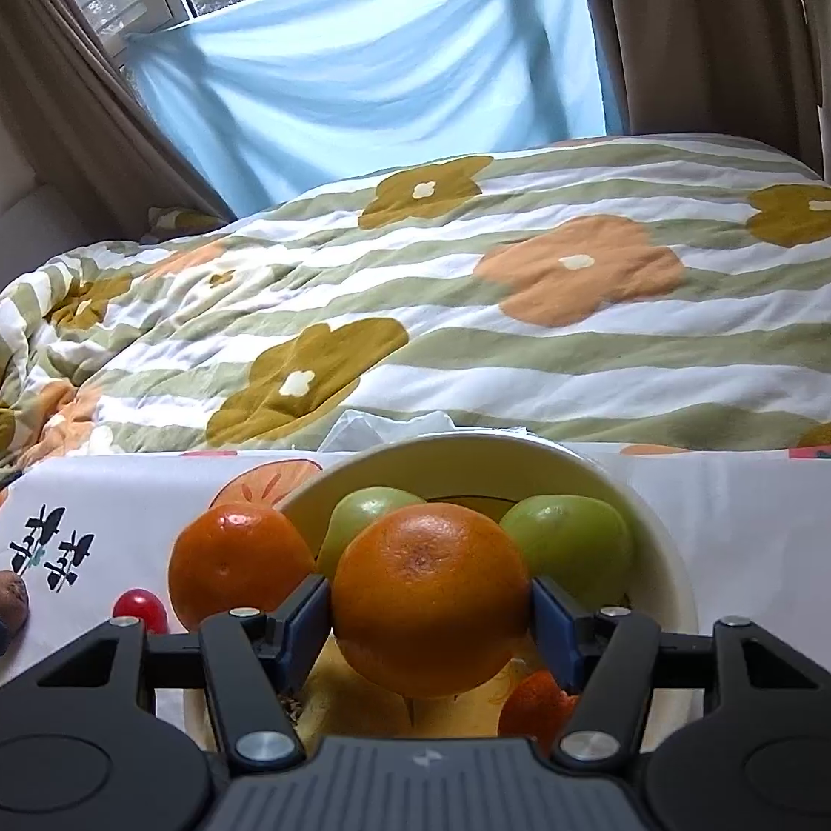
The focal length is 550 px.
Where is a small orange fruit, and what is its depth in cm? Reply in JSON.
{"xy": [432, 586], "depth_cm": 12.1}
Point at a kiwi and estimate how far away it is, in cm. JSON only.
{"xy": [0, 596], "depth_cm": 29.1}
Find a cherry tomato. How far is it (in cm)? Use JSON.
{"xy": [140, 603], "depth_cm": 26.1}
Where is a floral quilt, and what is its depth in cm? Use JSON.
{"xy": [683, 292], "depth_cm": 61.5}
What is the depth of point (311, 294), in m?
0.923
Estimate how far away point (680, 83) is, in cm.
94.1
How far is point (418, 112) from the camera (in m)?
1.293
